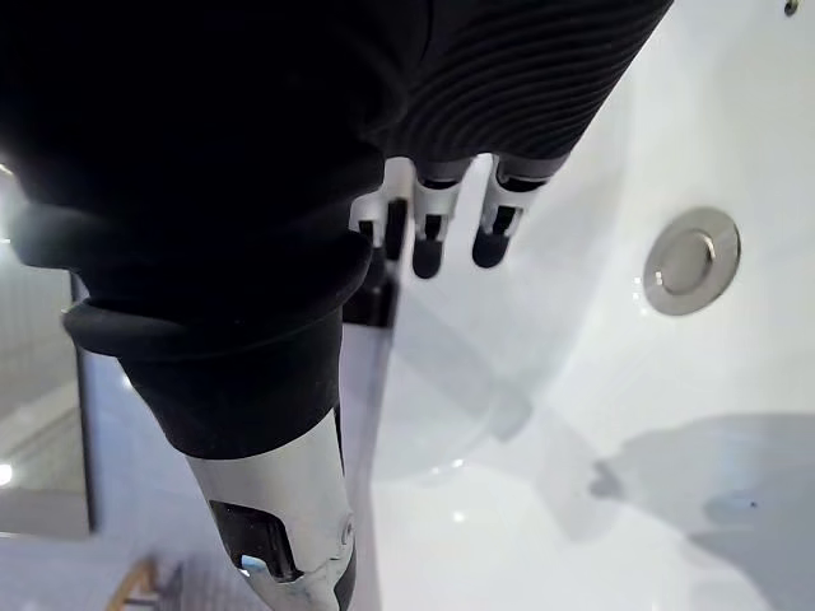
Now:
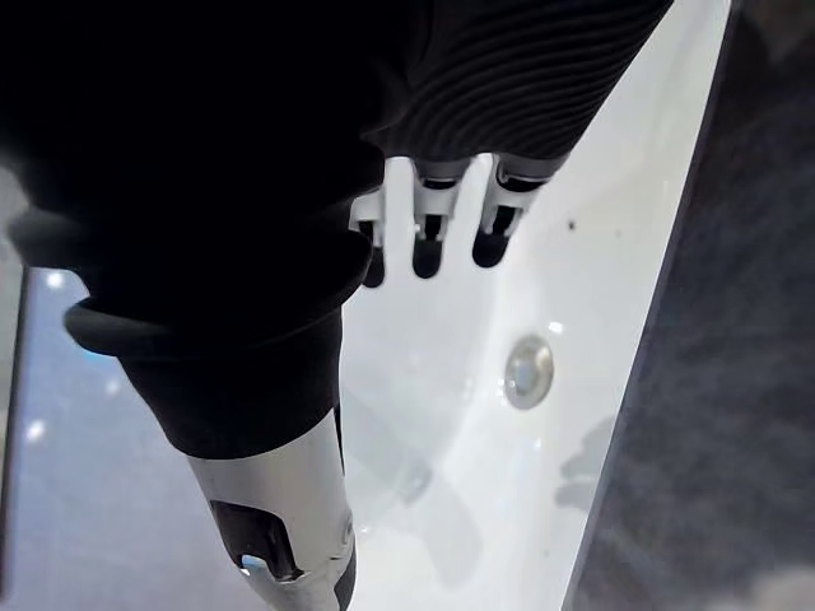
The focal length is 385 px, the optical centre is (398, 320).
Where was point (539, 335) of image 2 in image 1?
[710, 208]
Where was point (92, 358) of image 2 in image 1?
hidden
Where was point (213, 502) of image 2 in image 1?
on the gripper
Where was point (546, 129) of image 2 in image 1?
on the gripper
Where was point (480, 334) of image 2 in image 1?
[601, 222]
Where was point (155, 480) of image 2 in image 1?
hidden
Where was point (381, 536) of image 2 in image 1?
[472, 476]
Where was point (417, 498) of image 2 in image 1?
[515, 433]
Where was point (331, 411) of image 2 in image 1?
on the gripper
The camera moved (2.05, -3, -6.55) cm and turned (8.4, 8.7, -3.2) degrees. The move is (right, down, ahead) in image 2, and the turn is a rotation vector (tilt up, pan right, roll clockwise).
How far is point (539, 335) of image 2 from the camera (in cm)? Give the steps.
In image 1: (710, 208)
Lens distortion: small
Corrected for the turn = (710, 208) rotated by (-8.4, -8.7, 3.2) degrees = (620, 289)
Shift in x = 620 − 539 = 81 px
Pixels from centre = 620 − 398 = 222 px
Depth = (focal length × move right − pixels from centre × move ahead) / shift = (385 × 2.05 − 222 × (-6.55)) / 81 = (789.25 − (-1454.1)) / 81 = 2243.35 / 81 = 27.7 cm
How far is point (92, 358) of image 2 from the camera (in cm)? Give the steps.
In image 1: hidden, so can't triangulate
Estimated depth ≈ 39.8 cm
